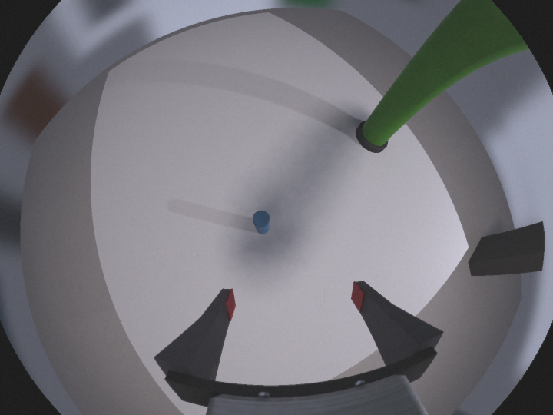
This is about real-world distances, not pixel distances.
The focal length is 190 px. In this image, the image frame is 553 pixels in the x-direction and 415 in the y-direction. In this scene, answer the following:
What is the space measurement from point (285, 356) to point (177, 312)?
23.2 cm

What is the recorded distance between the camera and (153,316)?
28.5cm

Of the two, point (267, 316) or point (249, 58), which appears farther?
point (249, 58)

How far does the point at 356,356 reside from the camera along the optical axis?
28.4cm

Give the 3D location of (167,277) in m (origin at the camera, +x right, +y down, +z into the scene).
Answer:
(-0.218, 0.139, 0.311)

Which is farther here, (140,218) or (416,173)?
(416,173)

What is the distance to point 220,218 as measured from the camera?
1.139 feet

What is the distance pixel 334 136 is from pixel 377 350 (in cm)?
167.1

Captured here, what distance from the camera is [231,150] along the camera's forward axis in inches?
15.20

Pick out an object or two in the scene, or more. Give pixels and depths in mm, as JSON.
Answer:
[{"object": "cylinder", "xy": [261, 221], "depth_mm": 264}]

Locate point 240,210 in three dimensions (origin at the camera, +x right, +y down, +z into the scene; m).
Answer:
(-0.069, 0.007, 0.353)

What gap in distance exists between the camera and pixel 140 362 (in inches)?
35.81

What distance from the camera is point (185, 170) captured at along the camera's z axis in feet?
1.210

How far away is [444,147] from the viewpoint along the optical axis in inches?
65.00

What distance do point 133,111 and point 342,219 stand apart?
0.679 m

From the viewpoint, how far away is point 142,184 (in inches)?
14.02

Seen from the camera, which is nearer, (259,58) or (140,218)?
(140,218)

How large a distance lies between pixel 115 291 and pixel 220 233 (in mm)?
314
